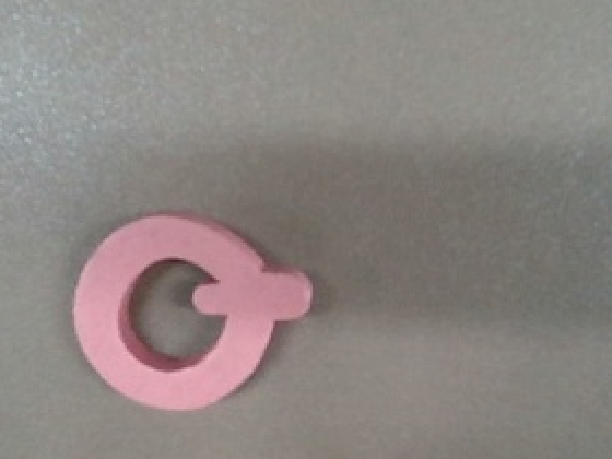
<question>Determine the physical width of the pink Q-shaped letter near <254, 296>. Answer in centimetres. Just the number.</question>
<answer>3.3</answer>
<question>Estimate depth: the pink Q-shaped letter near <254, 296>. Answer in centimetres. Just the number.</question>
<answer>13.8</answer>
